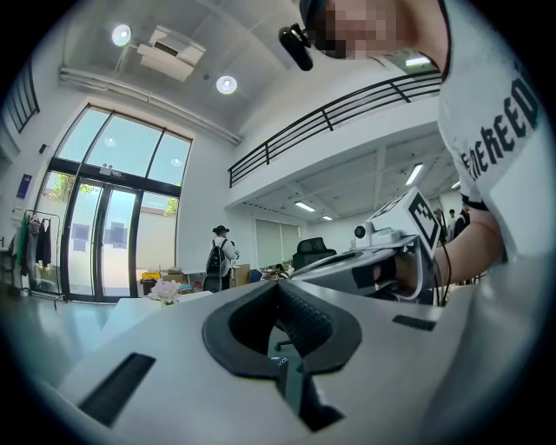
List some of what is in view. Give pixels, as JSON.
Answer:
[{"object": "table", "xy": [130, 309]}]

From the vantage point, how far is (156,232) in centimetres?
238.2

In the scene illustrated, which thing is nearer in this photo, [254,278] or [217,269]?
[217,269]

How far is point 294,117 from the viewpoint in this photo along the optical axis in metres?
2.624

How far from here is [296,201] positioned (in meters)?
3.703

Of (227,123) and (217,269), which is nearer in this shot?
(217,269)

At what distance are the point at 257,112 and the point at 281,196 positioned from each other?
2.728m

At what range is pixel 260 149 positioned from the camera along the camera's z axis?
317.2cm

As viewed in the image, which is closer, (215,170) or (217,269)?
(217,269)

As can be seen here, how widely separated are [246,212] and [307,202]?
6.729 ft

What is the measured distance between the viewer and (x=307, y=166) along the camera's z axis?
215.3 centimetres

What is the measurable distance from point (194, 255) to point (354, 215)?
6.213 meters

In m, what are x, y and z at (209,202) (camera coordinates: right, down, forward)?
(-1.793, -0.440, 3.318)

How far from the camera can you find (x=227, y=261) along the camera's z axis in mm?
2062

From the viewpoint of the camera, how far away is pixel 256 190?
2.914 meters

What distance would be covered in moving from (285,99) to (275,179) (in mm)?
2492

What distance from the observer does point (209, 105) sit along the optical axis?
3.035m

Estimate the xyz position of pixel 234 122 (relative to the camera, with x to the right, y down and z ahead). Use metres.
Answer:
(-1.403, -3.327, 3.781)
